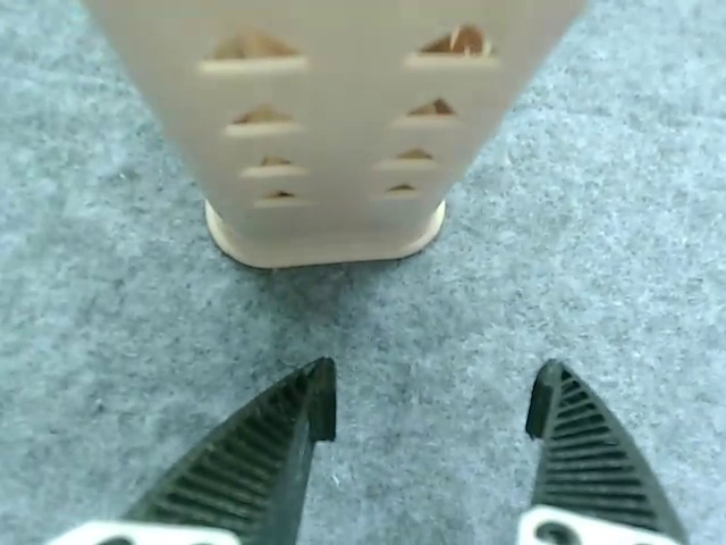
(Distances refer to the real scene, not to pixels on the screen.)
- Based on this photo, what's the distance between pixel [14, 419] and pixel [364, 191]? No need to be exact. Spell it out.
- One hundred thirteen millimetres
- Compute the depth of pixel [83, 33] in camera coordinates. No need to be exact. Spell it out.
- One hundred sixty-three millimetres
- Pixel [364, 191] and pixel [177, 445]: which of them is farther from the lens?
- Pixel [177, 445]
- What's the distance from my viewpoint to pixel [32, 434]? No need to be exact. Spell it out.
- One hundred thirty-seven millimetres
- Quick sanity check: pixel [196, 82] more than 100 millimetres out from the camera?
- No
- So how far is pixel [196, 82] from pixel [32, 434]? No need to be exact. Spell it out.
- One hundred seventeen millimetres
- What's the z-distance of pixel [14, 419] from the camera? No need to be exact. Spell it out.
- One hundred thirty-seven millimetres
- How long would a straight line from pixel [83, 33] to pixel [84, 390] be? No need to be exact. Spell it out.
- One hundred twelve millimetres
